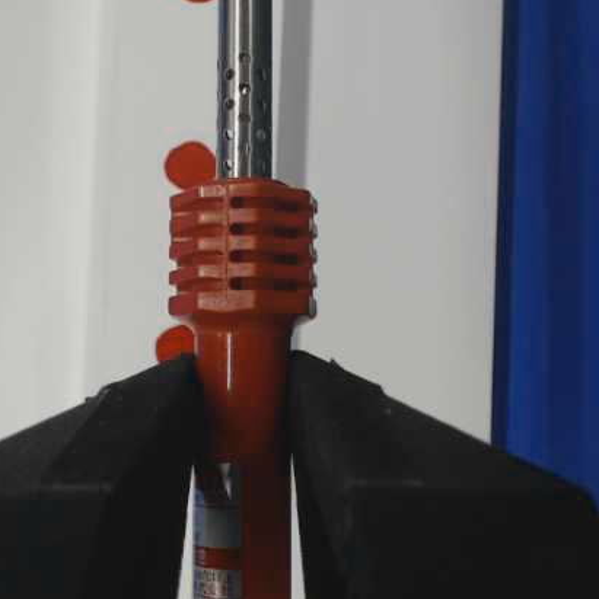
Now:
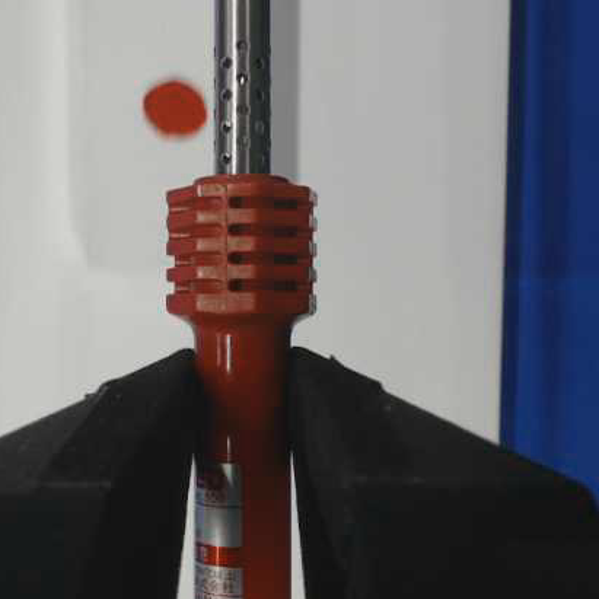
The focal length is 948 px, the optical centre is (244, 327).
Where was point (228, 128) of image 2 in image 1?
moved
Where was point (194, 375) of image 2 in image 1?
on the gripper
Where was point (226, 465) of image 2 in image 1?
moved
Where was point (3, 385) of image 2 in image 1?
hidden
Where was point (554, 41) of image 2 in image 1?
[529, 269]
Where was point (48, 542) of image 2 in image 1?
on the gripper
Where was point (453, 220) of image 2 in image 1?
hidden
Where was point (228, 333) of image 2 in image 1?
moved
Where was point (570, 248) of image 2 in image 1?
[546, 460]
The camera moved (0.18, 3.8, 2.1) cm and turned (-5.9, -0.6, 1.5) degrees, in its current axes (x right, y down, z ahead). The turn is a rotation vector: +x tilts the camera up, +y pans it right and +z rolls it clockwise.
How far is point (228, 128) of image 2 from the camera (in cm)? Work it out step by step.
In image 1: it moved, so can't triangulate
Depth ≈ 15.6 cm
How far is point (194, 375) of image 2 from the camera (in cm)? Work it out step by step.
In image 1: it moves with the camera, so can't triangulate
Depth ≈ 15.3 cm
